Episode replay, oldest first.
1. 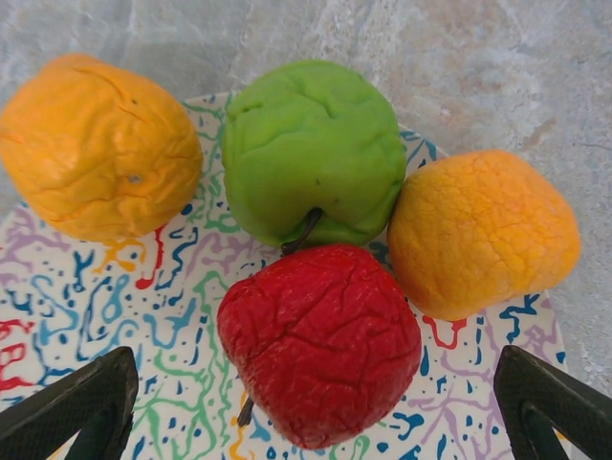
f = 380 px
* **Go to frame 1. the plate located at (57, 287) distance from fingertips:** 5.2 inches.
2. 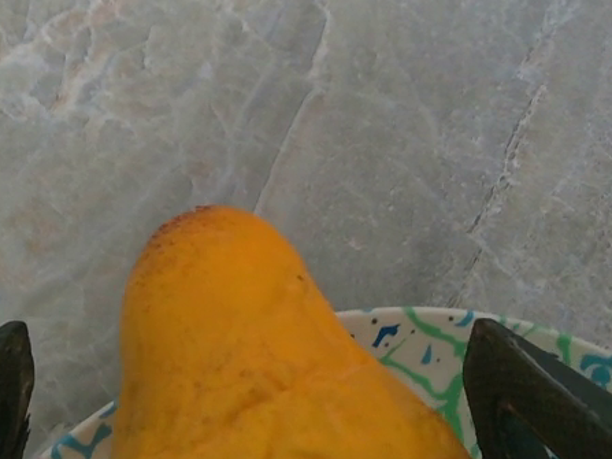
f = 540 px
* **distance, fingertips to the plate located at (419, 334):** 2.1 inches.
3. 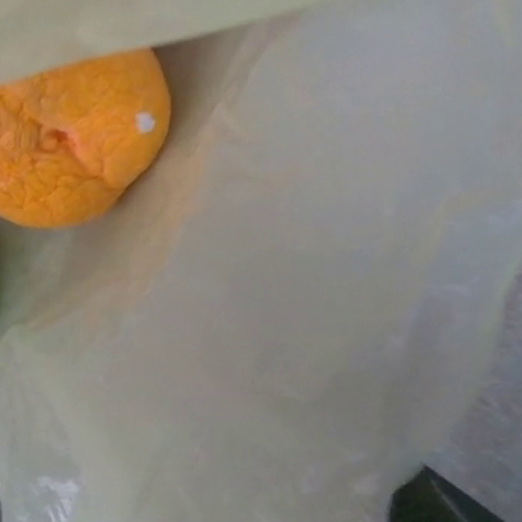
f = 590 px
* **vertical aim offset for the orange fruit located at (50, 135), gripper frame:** Up 1.5 inches.
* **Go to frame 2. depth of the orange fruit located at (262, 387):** 2.9 inches.
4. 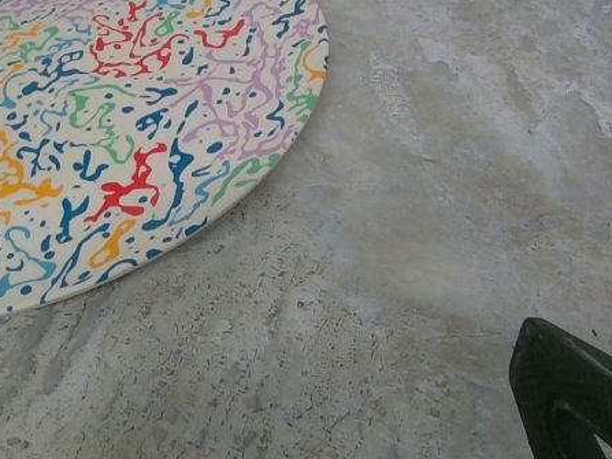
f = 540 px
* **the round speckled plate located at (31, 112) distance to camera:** 8.1 inches.
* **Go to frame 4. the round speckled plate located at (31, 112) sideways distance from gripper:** Left 3.3 inches.
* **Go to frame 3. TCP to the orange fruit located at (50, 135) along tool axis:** 3.5 inches.
